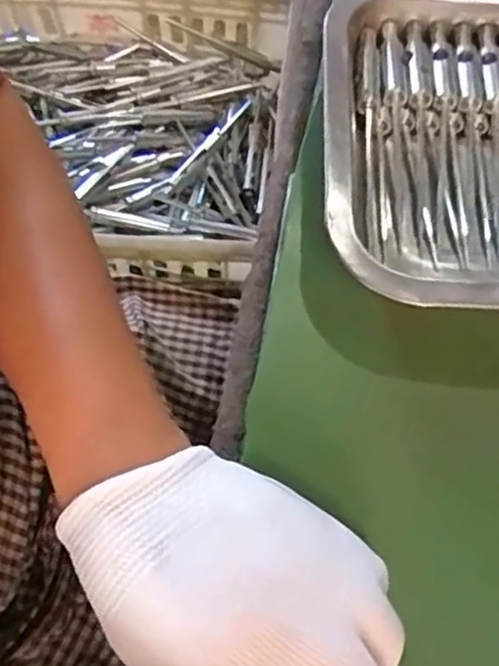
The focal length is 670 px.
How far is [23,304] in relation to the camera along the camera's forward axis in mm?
283

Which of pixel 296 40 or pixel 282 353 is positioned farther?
pixel 296 40

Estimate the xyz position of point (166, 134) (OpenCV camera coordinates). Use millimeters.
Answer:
(-99, -237, 779)

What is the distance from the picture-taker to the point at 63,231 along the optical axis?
1.038 feet

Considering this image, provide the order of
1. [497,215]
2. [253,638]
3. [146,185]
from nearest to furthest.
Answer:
[253,638], [497,215], [146,185]

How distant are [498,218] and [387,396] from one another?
10.8 centimetres

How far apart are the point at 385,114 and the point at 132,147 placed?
47.7cm

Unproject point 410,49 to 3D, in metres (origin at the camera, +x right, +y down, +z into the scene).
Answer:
(0.083, -0.148, 0.344)

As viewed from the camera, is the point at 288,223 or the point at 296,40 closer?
the point at 288,223

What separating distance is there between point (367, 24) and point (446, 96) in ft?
0.21

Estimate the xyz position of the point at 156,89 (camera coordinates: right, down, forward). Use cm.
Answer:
(-11.3, -29.7, 79.5)

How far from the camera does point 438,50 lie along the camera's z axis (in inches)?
13.50

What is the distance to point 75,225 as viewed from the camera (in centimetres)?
32.6

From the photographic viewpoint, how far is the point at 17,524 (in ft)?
1.25

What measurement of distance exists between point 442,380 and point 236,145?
1.811 feet

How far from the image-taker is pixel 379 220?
1.056 feet

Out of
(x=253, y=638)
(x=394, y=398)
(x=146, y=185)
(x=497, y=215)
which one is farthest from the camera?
(x=146, y=185)

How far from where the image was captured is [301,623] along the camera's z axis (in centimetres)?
21.2

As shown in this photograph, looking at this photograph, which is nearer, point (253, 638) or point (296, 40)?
point (253, 638)

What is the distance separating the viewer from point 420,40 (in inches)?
13.64

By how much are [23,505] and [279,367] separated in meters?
0.19

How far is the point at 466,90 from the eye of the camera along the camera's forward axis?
0.33 metres

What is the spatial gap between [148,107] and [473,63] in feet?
1.73
